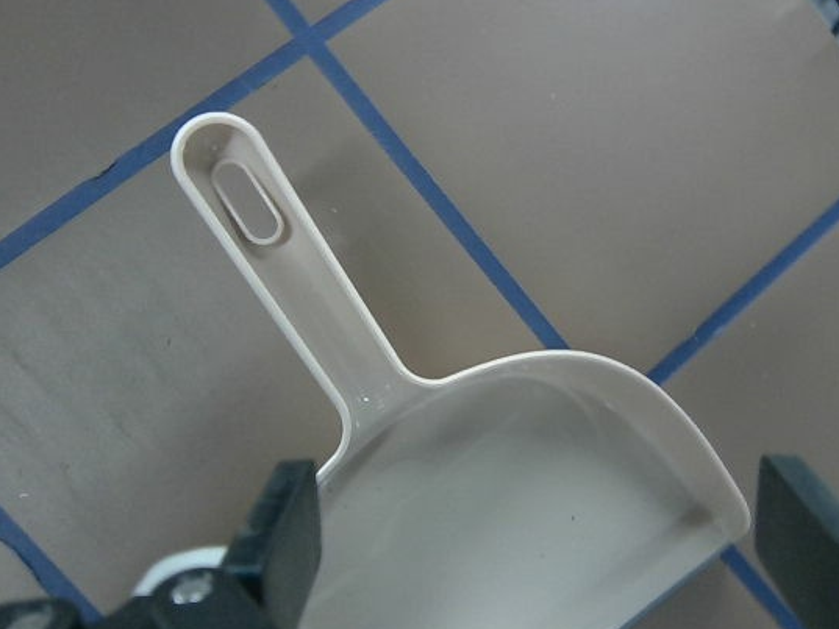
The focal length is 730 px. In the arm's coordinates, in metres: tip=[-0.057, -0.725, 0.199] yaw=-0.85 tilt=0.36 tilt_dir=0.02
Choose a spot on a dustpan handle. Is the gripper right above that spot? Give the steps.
Dustpan handle: pixel (227, 170)
Where the gripper would land: (422, 395)
Offset right in the image: about -0.089 m
Offset up in the image: about 0.105 m
Image right, in the arm's axes = (cos(yaw), sin(yaw)) = (cos(-0.85), sin(-0.85)) = (0.660, -0.751)
Image up, in the arm's axes = (-sin(yaw), cos(yaw)) = (0.751, 0.660)
Move = offset right * image right + offset up * image up = -0.089 * (0.660, -0.751) + 0.105 * (0.751, 0.660) = (0.020, 0.136) m
Goal = tip + move = (-0.057, -0.725) + (0.020, 0.136) = (-0.037, -0.589) m
Distance to move = sqrt(0.020^2 + 0.136^2) = 0.137 m
Lined up (within 0.02 m)? 0.137 >= 0.02, so no
